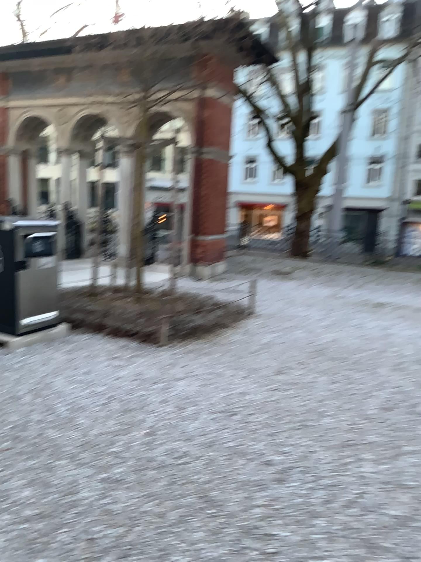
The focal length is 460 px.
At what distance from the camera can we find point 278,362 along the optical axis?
194 inches

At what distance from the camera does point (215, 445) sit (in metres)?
3.10

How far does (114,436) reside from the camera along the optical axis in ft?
10.3

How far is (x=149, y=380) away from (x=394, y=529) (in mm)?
2459

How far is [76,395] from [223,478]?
1607 millimetres

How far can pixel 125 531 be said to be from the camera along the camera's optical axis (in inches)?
88.5

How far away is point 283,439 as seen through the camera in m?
3.24

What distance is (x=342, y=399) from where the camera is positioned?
13.1 feet

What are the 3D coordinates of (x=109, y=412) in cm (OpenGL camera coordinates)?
(-76, -104, -351)

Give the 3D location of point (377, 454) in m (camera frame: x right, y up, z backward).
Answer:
(1.12, -1.20, -3.10)

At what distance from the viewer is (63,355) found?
4781 mm

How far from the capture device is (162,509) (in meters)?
2.42

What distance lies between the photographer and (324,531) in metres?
2.30

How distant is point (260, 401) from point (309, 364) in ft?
3.85

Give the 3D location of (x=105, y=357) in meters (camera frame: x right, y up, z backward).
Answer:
(-1.08, -0.86, -4.83)

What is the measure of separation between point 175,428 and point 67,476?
87 cm
